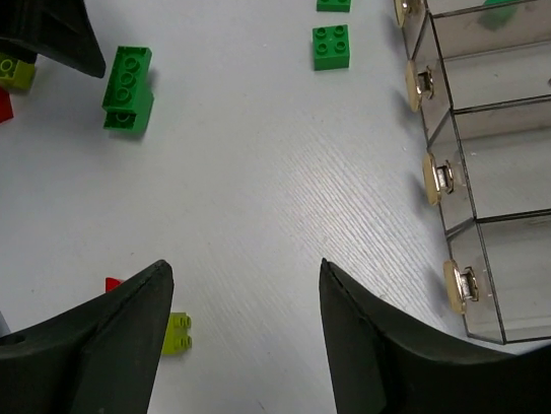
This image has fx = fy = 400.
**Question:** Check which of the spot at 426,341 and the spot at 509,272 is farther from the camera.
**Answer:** The spot at 509,272

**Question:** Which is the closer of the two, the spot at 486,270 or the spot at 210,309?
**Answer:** The spot at 486,270

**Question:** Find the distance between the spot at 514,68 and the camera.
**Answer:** 35.3 cm

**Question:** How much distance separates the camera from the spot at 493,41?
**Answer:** 34.5 cm

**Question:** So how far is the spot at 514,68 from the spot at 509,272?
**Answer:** 17.8 cm

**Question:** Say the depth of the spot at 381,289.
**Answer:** 31.9 cm

